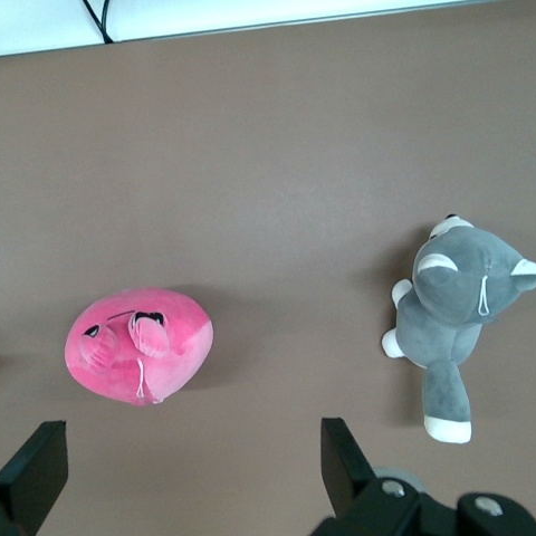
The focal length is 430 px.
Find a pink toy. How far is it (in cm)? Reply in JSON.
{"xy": [142, 341], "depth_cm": 44.9}
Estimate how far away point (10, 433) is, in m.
0.66
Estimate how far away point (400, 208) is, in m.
0.61
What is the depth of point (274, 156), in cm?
61.9
